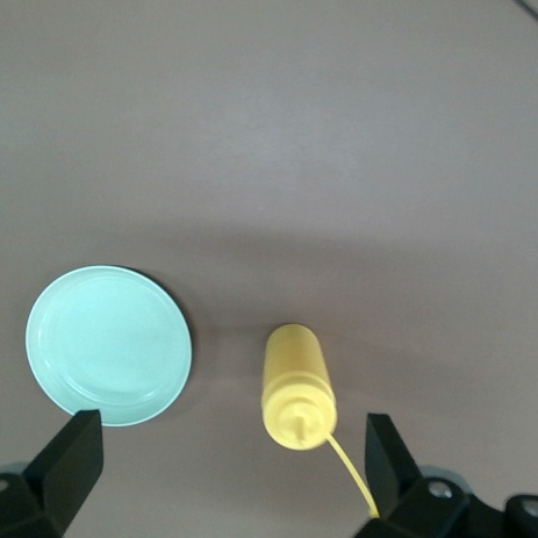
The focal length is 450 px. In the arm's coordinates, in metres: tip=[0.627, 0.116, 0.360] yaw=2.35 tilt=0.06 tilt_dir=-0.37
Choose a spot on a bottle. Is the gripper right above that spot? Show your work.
Bottle: pixel (298, 387)
Spot straight below the gripper: (273, 267)
Offset right in the image ≈ 0.025 m
Offset up in the image ≈ -0.076 m
Image right, in the arm's axes = (cos(yaw), sin(yaw)) = (cos(2.35), sin(2.35)) = (-0.703, 0.711)
Image up, in the arm's axes = (-sin(yaw), cos(yaw)) = (-0.711, -0.703)
Move = offset right * image right + offset up * image up = 0.025 * (-0.703, 0.711) + (-0.076) * (-0.711, -0.703) = (0.036, 0.071) m
Goal = tip + move = (0.627, 0.116) + (0.036, 0.071) = (0.663, 0.187) m
Length of the move = sqrt(0.036^2 + 0.071^2) = 0.080 m
Lined up (within 0.02 m)? 0.080 >= 0.02, so no
